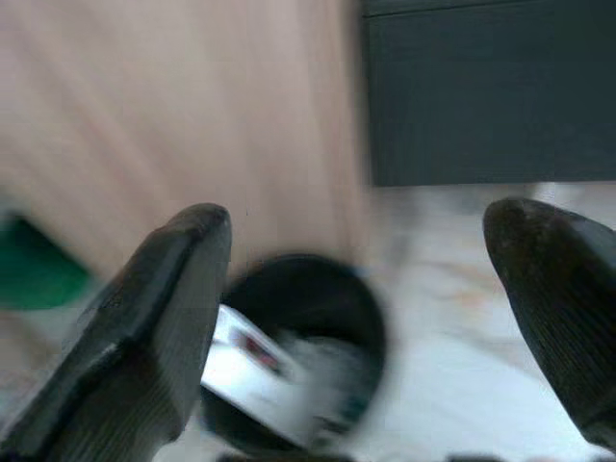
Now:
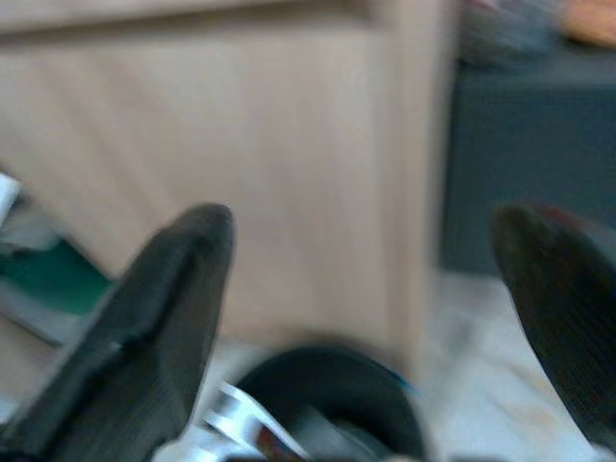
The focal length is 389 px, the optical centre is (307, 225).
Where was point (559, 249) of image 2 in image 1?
on the gripper
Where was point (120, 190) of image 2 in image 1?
[60, 168]
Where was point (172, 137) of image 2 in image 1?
[99, 98]
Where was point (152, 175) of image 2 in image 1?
[87, 143]
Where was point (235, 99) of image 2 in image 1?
[144, 50]
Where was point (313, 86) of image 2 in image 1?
[200, 25]
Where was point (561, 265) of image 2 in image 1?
on the gripper
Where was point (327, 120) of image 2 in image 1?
[217, 52]
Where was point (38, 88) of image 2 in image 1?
out of view
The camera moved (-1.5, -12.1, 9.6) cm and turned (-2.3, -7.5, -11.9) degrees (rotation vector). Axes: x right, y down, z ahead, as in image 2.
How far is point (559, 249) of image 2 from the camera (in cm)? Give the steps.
Same point in image 1: it moves with the camera, so can't triangulate
Estimated depth ≈ 7.2 cm
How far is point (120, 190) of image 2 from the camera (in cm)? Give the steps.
Same point in image 1: (60, 168)
Lens distortion: small
Without the rotation = (60, 168) rotated by (2.3, 7.5, 11.9) degrees = (141, 115)
Shift in y = 115 - 190 = -75 px
Pixels from centre = 115 - 225 = -110 px
Depth = (focal length × move down - pixels from centre × move ahead) / shift = (389 × (-12.1) - (-110) × 9.6) / (-75) = (-4706.9 - (-1056)) / (-75) = -3650.9 / (-75) = 48.7 cm
